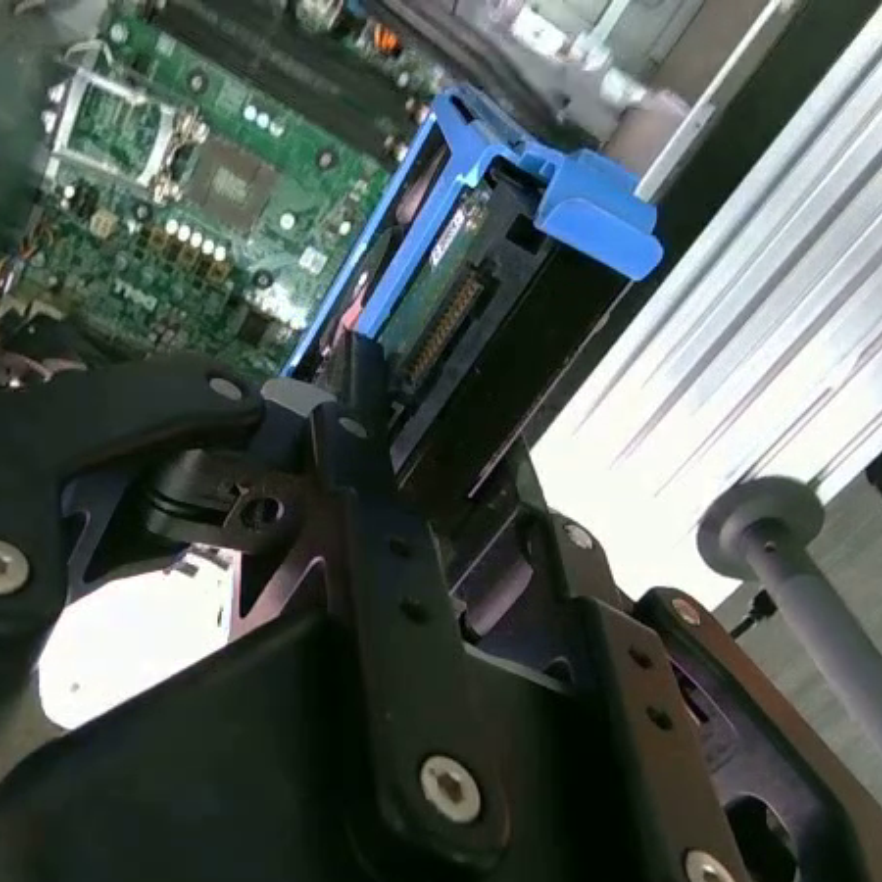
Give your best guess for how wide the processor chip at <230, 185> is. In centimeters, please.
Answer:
4 cm
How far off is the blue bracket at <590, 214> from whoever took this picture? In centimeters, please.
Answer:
12 cm
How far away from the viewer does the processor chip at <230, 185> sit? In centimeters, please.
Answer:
42 cm
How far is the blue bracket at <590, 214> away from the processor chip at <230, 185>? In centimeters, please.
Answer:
34 cm
